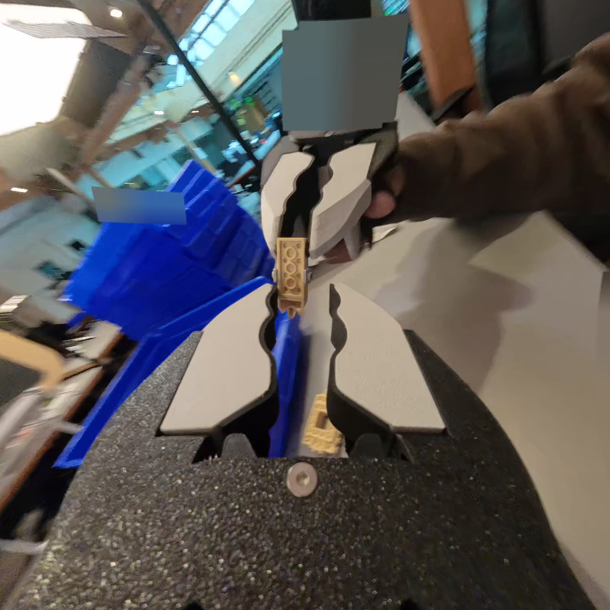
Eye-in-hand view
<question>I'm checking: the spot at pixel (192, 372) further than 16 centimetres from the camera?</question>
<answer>No.</answer>
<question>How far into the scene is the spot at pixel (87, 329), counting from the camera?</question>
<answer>323 centimetres.</answer>
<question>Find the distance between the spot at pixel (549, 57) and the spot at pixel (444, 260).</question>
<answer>61 centimetres.</answer>
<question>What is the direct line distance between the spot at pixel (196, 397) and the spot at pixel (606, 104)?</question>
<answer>39 centimetres.</answer>
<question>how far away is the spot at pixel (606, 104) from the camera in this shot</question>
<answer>23 centimetres.</answer>
